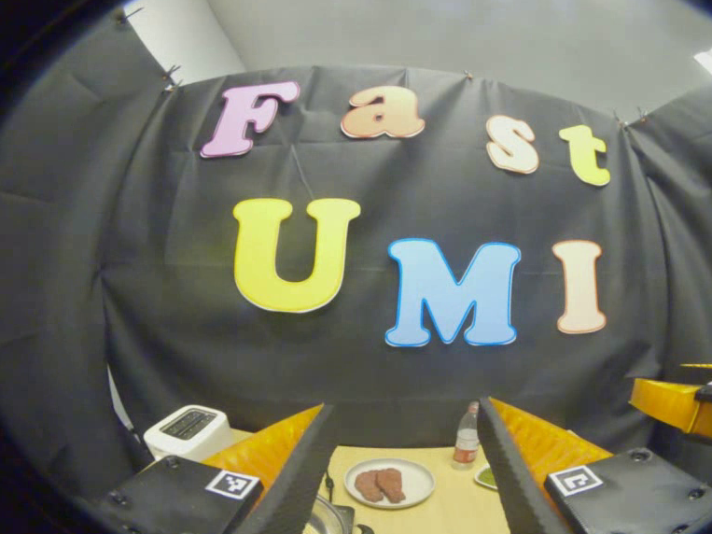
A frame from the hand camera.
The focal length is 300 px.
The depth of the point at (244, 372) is 29.0 inches.
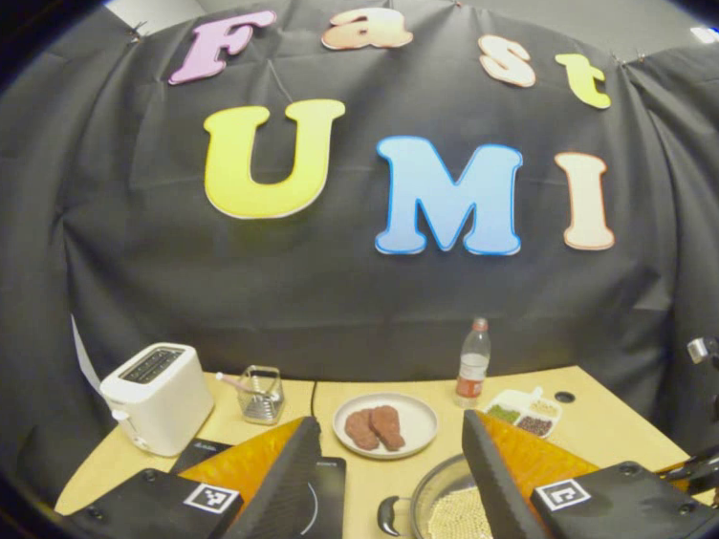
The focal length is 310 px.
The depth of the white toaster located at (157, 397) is 15.2 inches.
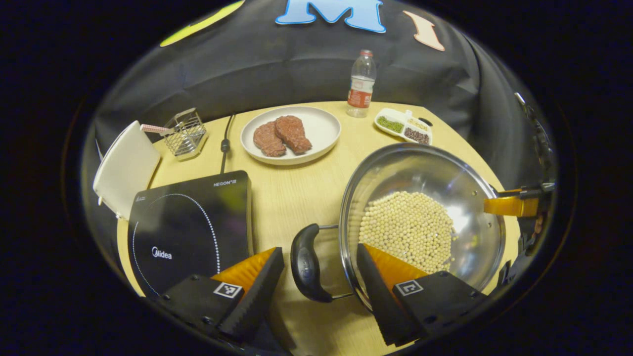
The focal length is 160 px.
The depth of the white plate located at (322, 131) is 13.6 inches.
